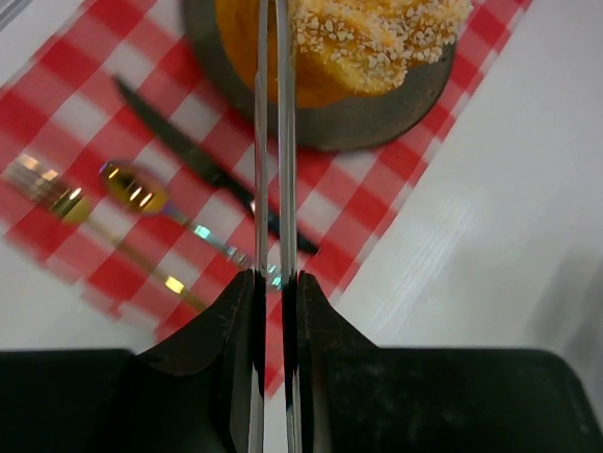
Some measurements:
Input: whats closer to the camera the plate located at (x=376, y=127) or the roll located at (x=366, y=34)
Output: the roll
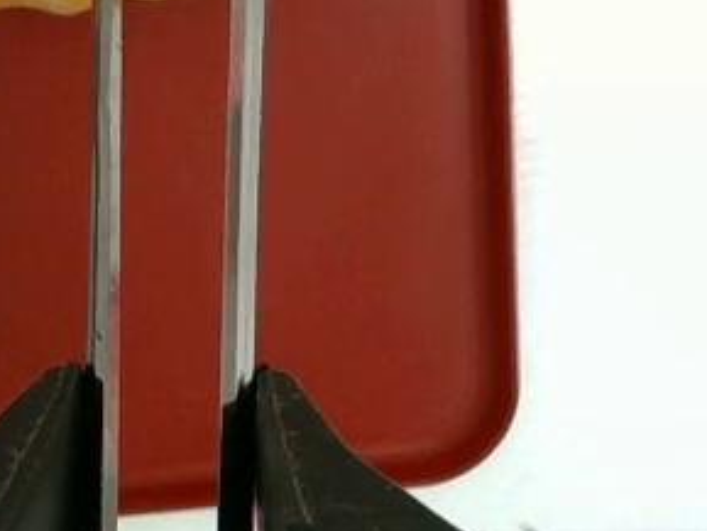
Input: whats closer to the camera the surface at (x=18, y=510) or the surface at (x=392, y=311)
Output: the surface at (x=18, y=510)
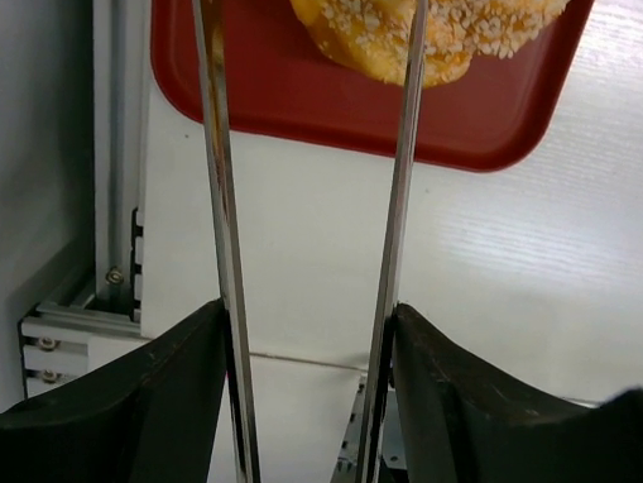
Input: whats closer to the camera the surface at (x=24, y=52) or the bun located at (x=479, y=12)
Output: the bun located at (x=479, y=12)
